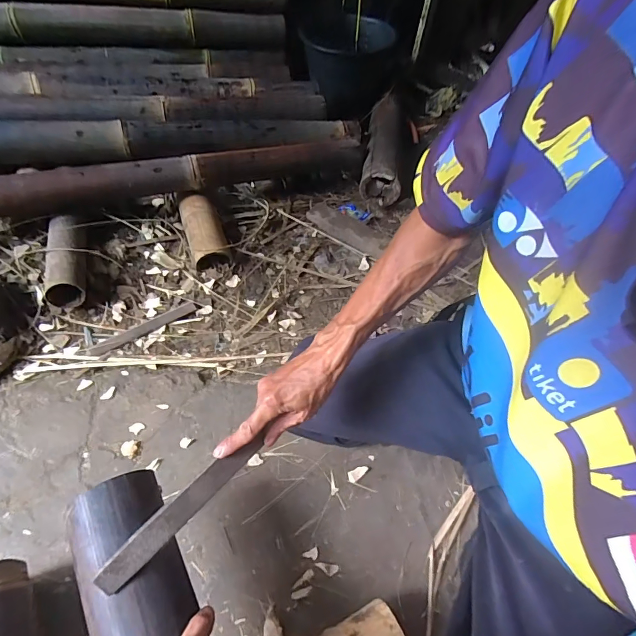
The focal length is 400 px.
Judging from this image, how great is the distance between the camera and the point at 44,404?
0.61 m

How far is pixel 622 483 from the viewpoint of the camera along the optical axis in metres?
0.22

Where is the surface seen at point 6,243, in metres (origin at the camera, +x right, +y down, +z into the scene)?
(-0.611, -0.147, 0.785)

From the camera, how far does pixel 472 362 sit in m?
0.34

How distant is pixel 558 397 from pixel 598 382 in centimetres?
2.4

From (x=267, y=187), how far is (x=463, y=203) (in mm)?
713

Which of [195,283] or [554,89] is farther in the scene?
[195,283]

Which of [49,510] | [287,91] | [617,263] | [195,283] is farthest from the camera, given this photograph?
[287,91]

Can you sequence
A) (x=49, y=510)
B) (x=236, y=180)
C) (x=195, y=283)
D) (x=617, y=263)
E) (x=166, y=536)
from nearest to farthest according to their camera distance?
1. (x=617, y=263)
2. (x=166, y=536)
3. (x=49, y=510)
4. (x=195, y=283)
5. (x=236, y=180)

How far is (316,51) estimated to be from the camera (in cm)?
106.0

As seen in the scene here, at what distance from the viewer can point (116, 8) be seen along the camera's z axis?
0.97m

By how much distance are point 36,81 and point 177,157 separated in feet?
1.14

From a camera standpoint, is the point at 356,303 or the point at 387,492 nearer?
the point at 356,303

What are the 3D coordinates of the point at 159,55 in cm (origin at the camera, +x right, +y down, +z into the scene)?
(-40.3, -66.9, 101.8)

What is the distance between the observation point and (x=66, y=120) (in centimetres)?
83.8

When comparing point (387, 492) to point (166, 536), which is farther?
point (387, 492)

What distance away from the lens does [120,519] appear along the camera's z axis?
1.279 ft

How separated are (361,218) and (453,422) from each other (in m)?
0.64

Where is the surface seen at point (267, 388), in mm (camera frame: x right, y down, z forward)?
(-51, 72, 407)

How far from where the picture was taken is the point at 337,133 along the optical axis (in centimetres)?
100.4

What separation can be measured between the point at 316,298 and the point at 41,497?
551mm

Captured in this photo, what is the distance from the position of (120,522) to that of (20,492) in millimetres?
267

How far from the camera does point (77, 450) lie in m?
0.58
